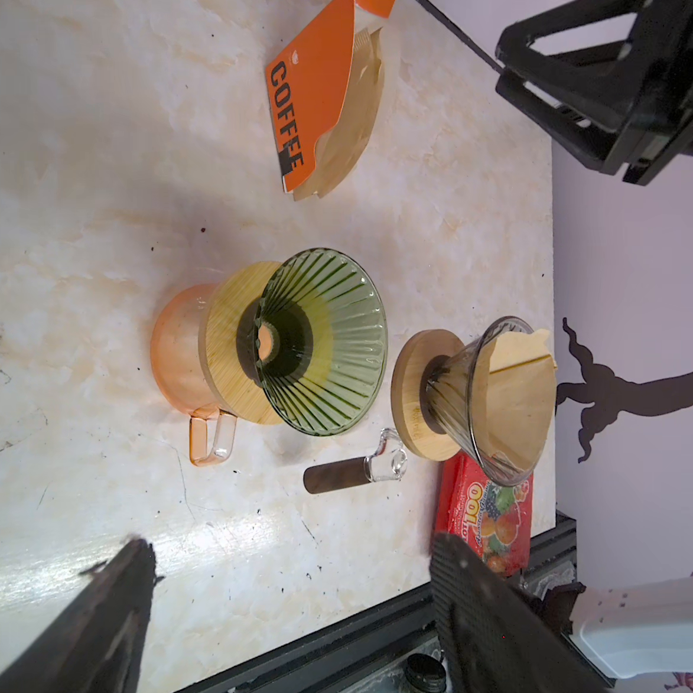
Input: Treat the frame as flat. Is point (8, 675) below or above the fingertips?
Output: In the frame, point (8, 675) is below the fingertips.
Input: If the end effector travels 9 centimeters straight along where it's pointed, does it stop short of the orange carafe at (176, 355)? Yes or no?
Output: yes
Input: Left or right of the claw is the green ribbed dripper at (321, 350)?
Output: For the green ribbed dripper at (321, 350), it's right.
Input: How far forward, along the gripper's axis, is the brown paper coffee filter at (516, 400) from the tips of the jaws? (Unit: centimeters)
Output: 18.4 centimeters from the fingertips.
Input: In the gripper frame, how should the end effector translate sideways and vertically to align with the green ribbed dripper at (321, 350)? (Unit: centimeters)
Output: The in-plane displacement from the gripper axis to the green ribbed dripper at (321, 350) amounts to 2.4 centimeters to the right and 3.9 centimeters down.
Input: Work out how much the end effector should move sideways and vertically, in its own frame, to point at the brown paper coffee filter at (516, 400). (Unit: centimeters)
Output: It's 17.3 centimeters to the right and 8.6 centimeters down.
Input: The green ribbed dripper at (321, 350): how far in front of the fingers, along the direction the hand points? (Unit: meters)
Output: Something like 0.175 meters.
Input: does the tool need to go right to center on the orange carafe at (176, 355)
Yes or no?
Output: no
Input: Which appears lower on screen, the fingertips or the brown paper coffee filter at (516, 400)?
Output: In the picture, the fingertips appear lower than the brown paper coffee filter at (516, 400).
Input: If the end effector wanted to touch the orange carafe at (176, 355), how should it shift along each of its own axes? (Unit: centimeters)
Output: The TCP reaches the orange carafe at (176, 355) after a tool-frame translation of 8.2 centimeters to the left, 5.7 centimeters down and 20.0 centimeters forward.
